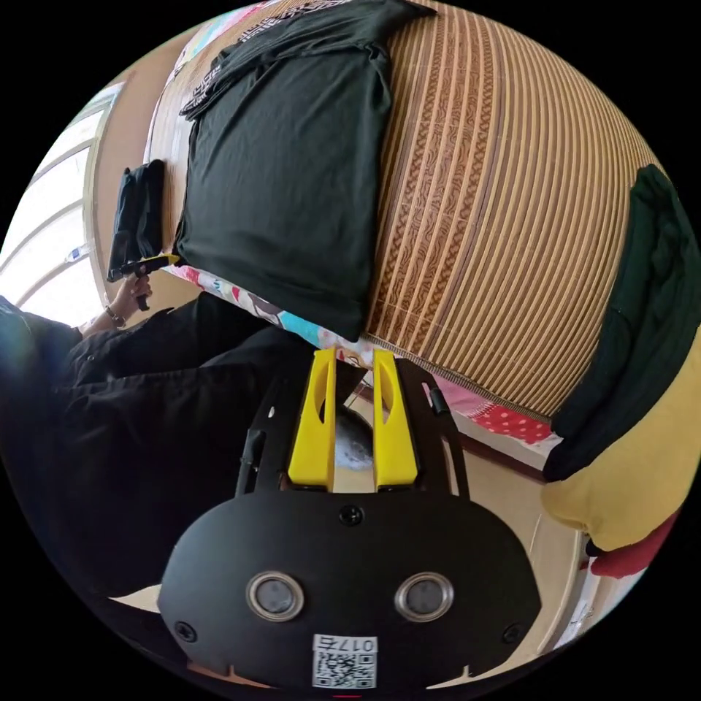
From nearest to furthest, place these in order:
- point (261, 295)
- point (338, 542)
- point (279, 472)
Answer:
point (338, 542) < point (279, 472) < point (261, 295)

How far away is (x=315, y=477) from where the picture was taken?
59 mm

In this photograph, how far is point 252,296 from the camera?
0.27 m

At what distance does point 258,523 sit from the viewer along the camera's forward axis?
0.133 ft

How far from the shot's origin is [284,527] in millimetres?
40

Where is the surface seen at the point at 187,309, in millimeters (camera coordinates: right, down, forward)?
(-350, -101, 348)

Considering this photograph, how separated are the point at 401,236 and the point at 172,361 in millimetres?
412

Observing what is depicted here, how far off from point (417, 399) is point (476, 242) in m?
0.14

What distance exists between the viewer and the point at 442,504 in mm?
45

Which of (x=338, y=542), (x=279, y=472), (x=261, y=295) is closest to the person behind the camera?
(x=338, y=542)

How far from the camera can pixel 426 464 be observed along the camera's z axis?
0.06 m

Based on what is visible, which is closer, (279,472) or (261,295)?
(279,472)

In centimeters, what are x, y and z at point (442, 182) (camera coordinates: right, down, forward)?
(7.3, -14.2, 12.1)

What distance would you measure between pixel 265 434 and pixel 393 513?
0.176 ft

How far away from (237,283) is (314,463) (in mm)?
294

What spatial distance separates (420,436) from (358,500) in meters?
0.04

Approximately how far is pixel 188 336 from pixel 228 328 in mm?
82

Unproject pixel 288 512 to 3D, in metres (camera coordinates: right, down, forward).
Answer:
(-0.017, 0.041, 0.044)

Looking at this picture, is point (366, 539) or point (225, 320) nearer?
point (366, 539)

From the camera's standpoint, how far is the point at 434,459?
6.3 centimetres

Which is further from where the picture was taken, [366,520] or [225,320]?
[225,320]

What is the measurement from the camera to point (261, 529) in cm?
3.9

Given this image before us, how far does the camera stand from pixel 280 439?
0.228ft
